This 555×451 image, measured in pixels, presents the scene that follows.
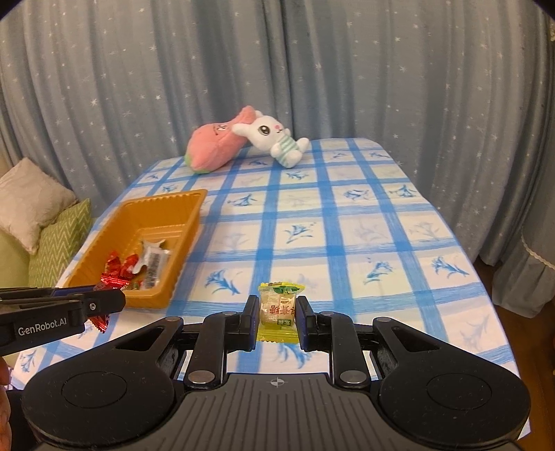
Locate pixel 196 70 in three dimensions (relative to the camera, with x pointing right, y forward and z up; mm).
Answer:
(-282, 732, 592)

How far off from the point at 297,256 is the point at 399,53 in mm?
796

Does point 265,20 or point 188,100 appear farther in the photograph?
point 188,100

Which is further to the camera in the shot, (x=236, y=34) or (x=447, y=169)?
(x=447, y=169)

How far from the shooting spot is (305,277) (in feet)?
1.24

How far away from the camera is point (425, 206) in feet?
1.54

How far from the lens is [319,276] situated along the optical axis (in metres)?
0.38

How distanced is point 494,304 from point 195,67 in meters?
1.77

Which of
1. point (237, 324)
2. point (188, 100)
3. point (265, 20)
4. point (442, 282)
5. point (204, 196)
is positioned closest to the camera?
point (237, 324)

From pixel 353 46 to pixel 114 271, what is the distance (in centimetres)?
93.2

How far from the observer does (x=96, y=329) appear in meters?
0.33

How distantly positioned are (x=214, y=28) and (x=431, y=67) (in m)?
0.79

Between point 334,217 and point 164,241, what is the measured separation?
1.104ft

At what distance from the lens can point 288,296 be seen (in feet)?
0.48

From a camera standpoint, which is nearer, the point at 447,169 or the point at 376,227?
the point at 376,227

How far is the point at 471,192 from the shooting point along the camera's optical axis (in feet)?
3.07

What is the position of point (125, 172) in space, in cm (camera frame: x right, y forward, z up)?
(-67.1, 97.9, 29.8)

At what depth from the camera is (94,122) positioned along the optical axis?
2.605 ft

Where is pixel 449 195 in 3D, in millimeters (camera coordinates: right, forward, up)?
(818, 1021, 213)

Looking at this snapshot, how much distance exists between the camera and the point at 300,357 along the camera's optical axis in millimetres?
280

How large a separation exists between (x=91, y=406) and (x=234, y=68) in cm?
100.0

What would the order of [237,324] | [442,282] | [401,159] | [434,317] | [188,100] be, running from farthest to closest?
1. [401,159]
2. [188,100]
3. [442,282]
4. [434,317]
5. [237,324]

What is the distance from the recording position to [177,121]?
33.64 inches
